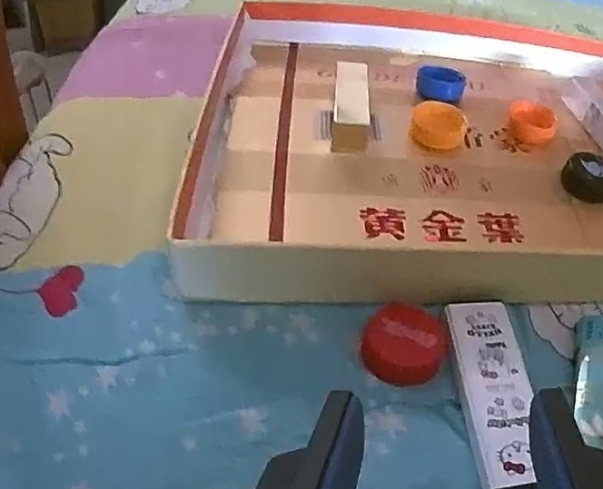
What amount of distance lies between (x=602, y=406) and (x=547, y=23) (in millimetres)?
417

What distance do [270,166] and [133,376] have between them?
124 mm

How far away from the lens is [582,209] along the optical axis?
0.26m

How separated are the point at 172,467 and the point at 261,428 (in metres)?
0.03

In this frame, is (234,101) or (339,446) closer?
(339,446)

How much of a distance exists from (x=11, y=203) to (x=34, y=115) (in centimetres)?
128.9

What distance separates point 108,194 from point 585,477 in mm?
235

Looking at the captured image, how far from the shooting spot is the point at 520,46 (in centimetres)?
36.4

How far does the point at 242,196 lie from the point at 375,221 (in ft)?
0.20

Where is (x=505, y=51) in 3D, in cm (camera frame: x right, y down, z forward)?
(14.1, -14.2, 36.6)

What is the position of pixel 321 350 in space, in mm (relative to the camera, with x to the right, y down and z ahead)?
(7, 39, 202)

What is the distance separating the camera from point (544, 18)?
470 mm

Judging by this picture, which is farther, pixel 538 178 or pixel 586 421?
pixel 538 178

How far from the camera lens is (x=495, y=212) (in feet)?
0.84

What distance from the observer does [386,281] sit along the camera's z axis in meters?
0.21

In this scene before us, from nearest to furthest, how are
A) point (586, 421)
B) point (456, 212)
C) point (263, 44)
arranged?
point (586, 421), point (456, 212), point (263, 44)

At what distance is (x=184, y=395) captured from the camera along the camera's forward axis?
18.7 cm

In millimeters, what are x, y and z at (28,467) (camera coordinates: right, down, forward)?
(-98, 72, 163)

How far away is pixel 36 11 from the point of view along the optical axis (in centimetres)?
165.7

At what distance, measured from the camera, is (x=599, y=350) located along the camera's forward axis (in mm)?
191

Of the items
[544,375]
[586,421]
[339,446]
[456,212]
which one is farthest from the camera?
[456,212]

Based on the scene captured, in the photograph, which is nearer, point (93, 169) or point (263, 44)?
point (93, 169)

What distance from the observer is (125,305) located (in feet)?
0.70
